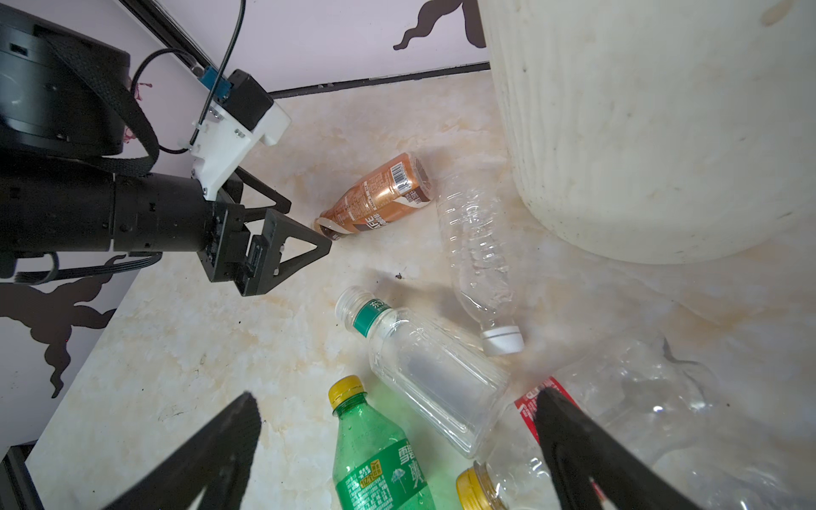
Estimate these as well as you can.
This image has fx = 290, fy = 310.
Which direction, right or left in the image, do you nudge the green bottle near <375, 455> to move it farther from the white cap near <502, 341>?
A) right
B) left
B
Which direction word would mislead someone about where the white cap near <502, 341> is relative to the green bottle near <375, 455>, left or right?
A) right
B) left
B
